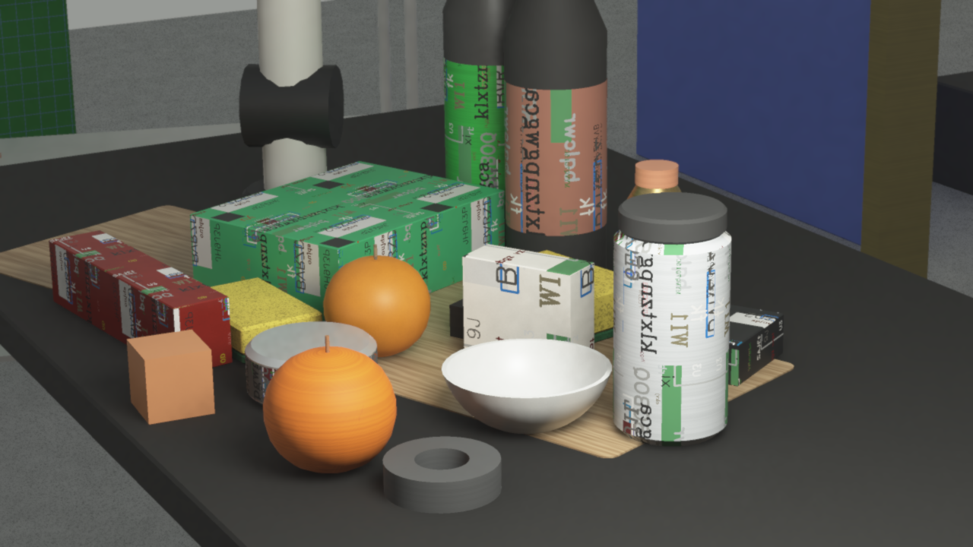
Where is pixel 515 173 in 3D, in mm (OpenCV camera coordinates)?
(22, -74, 1600)

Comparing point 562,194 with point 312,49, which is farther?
point 312,49

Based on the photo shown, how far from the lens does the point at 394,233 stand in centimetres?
155.3

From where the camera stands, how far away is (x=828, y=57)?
399.3 cm

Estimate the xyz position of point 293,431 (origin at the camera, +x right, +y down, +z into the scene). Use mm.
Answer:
(-111, 91, 1250)

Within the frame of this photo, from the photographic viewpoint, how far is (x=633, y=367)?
130.1 centimetres

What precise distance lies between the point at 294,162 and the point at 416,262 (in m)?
0.191

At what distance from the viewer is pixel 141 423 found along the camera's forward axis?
1.364 meters

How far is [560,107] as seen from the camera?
1570 mm

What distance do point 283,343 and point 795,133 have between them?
2836 mm

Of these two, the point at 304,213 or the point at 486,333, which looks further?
the point at 304,213

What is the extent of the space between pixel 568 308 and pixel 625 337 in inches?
4.25

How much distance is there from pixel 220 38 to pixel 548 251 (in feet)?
14.520

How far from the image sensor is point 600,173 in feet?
5.259

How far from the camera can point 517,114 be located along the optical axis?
5.199 ft

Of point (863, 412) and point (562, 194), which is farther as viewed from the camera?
point (562, 194)

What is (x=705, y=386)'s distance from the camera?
130.0 cm
